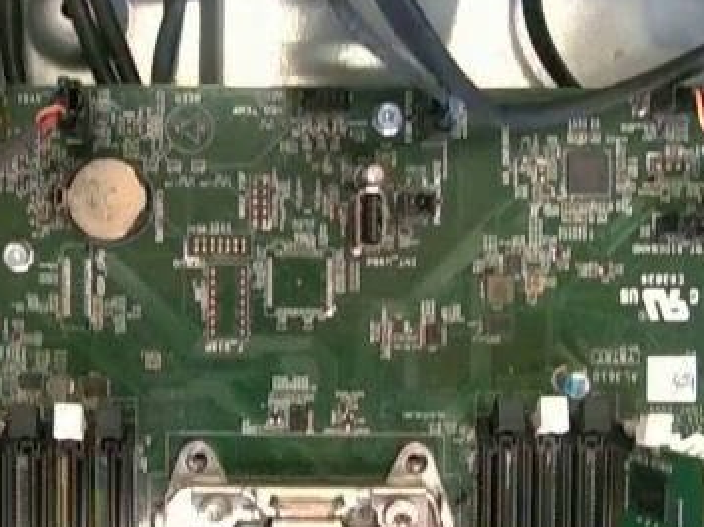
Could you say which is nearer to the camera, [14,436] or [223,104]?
[14,436]

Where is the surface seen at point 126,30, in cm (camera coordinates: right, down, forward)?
(-6.3, -6.5, 21.7)

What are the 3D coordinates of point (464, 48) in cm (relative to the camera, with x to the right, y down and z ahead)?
(3.0, -5.9, 22.4)

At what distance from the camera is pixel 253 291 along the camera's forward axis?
20.1cm

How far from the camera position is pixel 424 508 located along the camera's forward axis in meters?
0.198

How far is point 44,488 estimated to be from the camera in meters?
0.188

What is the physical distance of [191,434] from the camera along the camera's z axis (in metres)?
0.197

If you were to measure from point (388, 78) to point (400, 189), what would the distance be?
0.034 m

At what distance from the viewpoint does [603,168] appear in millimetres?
213

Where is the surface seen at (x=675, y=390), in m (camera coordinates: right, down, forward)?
(0.083, 0.033, 0.212)

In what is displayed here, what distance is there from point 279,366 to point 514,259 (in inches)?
2.60

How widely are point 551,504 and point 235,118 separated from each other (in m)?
0.127

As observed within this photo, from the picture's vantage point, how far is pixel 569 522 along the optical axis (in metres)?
0.203

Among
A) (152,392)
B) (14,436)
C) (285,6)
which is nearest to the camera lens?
(14,436)

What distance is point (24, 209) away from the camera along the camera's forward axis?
195mm

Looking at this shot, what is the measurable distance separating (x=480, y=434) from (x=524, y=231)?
0.053 metres

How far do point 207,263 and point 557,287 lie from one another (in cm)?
9.0

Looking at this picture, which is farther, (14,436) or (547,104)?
(547,104)

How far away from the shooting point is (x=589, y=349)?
0.210 metres

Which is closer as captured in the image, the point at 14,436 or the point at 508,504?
the point at 14,436

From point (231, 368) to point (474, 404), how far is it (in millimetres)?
63

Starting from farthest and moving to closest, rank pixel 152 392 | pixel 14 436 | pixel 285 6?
pixel 285 6 > pixel 152 392 > pixel 14 436

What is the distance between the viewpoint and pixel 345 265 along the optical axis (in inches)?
8.03
